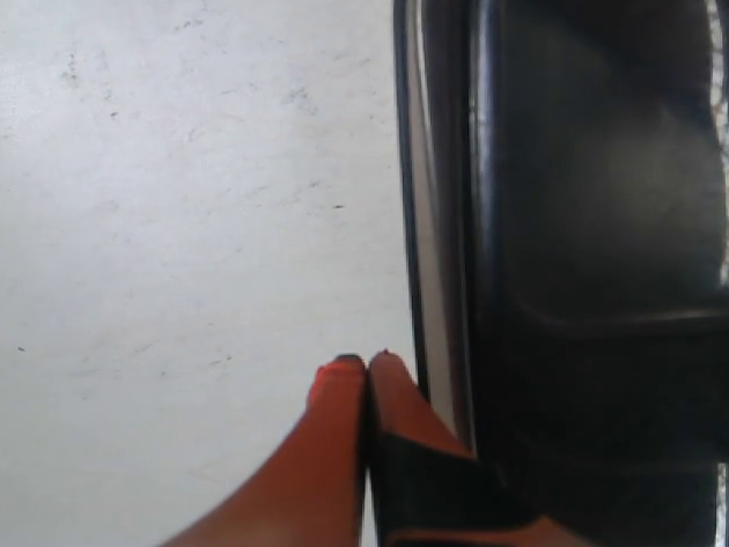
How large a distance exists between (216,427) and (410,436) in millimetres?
150

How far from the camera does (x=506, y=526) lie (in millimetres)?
63

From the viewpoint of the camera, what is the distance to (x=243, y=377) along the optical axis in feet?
0.676

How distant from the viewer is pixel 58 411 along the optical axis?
0.726ft

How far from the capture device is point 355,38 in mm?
153

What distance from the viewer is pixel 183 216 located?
181 mm

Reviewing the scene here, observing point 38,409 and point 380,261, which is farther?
point 38,409

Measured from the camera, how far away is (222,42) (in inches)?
6.16

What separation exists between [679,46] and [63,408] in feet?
0.777

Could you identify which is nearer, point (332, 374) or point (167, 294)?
point (332, 374)

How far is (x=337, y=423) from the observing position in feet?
0.291

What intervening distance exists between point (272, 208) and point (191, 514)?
0.140m

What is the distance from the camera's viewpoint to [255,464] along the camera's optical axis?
0.733ft

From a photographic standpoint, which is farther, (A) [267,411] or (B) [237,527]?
(A) [267,411]

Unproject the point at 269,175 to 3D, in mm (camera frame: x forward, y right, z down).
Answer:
(172, -29, -30)

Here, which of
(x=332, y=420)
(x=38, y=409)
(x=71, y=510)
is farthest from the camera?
(x=71, y=510)

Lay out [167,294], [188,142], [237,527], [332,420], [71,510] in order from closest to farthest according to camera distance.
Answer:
[237,527] → [332,420] → [188,142] → [167,294] → [71,510]

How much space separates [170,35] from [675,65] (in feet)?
0.448

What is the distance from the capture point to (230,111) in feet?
0.541

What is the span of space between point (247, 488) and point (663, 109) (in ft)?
0.479

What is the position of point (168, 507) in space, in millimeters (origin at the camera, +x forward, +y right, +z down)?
(238, -80, 95)

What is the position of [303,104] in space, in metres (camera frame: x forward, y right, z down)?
(0.162, -0.018, -0.049)
